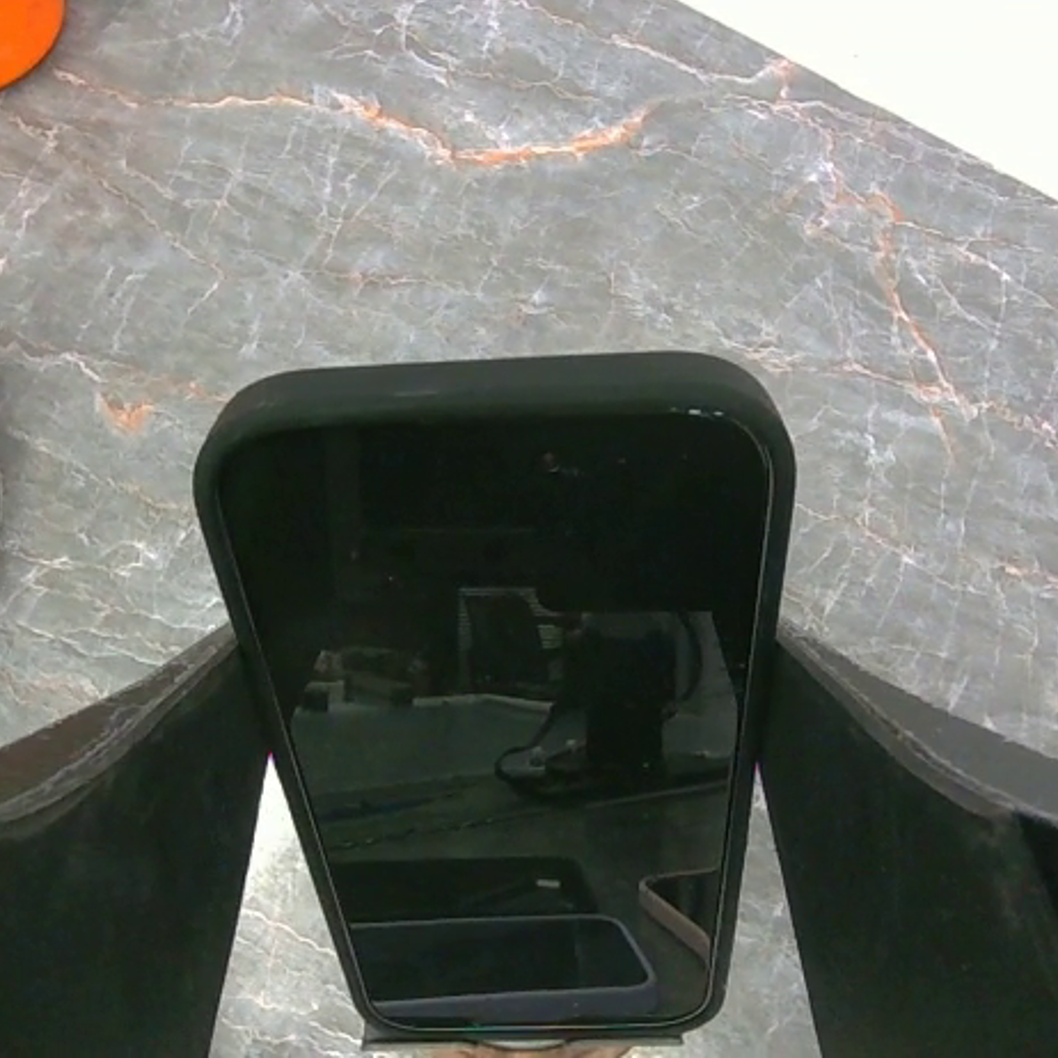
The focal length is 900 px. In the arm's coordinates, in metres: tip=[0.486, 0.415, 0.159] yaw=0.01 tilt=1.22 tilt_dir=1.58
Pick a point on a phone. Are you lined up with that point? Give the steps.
Phone: pixel (495, 534)
Going straight down, the gripper lands at: (513, 635)
Offset right in the image ≈ -0.003 m
Offset up in the image ≈ 0.004 m
Image right, in the arm's axes = (cos(yaw), sin(yaw)) = (cos(0.01), sin(0.01)) = (1.000, 0.010)
Image up, in the arm's axes = (-sin(yaw), cos(yaw)) = (-0.010, 1.000)
Move = offset right × image right + offset up × image up = -0.003 × (1.000, 0.010) + 0.004 × (-0.010, 1.000) = (-0.003, 0.004) m
Target = tip + move = (0.486, 0.415) + (-0.003, 0.004) = (0.483, 0.419) m
Distance to move = √((-0.003)² + 0.004²) = 0.005 m
Lined up (within 0.02 m)? 0.005 < 0.02, so yes
